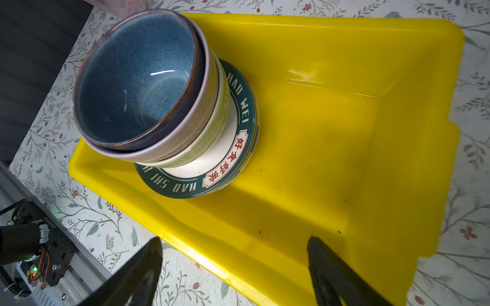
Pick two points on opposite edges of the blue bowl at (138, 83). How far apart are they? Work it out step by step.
Real span ≈ 13.6 cm
Opposite edges: (92, 142), (186, 20)
Span in pixels = √((186 - 92)² + (142 - 20)²) = 154 px
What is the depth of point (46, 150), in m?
0.420
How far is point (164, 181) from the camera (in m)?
0.241
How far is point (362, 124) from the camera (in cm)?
21.6
